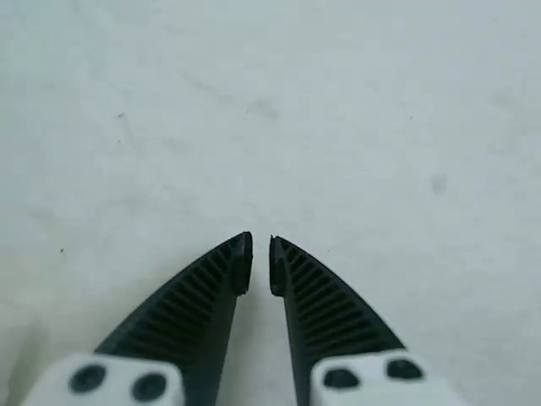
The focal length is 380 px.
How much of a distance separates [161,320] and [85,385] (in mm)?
23

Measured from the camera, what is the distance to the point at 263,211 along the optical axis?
0.17 m

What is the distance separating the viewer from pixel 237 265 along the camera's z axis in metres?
0.12

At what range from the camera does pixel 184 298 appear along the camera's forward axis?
0.10m

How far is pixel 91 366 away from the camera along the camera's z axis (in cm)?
7.6

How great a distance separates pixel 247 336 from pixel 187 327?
6.5 cm

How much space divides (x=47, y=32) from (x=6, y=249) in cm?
10.7

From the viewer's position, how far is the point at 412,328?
16.3cm

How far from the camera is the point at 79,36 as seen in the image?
0.19m

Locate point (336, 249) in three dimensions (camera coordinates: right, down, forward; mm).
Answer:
(25, 21, 170)

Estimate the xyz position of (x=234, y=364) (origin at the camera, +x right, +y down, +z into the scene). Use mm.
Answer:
(-18, 63, 151)

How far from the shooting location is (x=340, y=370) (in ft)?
0.25

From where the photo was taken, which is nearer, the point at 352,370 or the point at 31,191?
the point at 352,370

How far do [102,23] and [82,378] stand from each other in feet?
0.58

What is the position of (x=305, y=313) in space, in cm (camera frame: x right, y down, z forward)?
(0.7, 2.9, 10.0)

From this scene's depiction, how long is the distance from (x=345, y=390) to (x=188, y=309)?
45 mm

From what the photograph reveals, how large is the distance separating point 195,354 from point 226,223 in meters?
0.08

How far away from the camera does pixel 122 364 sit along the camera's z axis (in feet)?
0.25

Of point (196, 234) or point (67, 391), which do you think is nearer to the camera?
point (67, 391)

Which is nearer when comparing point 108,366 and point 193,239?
point 108,366

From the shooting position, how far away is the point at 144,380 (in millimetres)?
74
